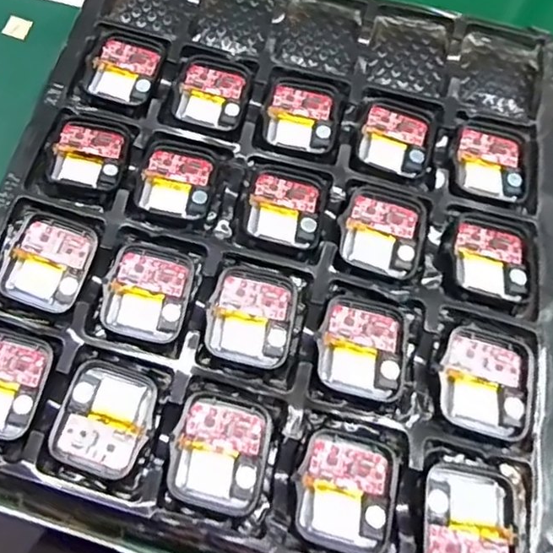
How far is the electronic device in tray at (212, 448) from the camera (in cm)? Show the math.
Opposite edges: (234, 402), (207, 510)
Actual size ~ 4.4 cm
Apparent size = sqrt((234 - 207)**2 + (510 - 402)**2) = 111 px
Focal length ~ 630 px
Depth = focal length * actual size / apparent size = 630 * 4.4 / 111 = 25.0 cm
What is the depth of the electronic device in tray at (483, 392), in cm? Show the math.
Opposite edges: (483, 334), (483, 435)
Actual size ~ 4.3 cm
Apparent size = 435 - 334 = 101 px
Depth = focal length * actual size / apparent size = 630 * 4.3 / 101 = 26.8 cm
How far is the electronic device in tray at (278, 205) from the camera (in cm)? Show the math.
Opposite edges: (282, 172), (282, 246)
Actual size ~ 3.6 cm
Apparent size = 246 - 172 = 74 px
Depth = focal length * actual size / apparent size = 630 * 3.6 / 74 = 30.6 cm
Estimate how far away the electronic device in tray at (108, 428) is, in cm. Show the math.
Opposite edges: (128, 370), (84, 472)
Actual size ~ 4.6 cm
Apparent size = sqrt((128 - 84)**2 + (472 - 370)**2) = 111 px
Depth = focal length * actual size / apparent size = 630 * 4.6 / 111 = 26.1 cm
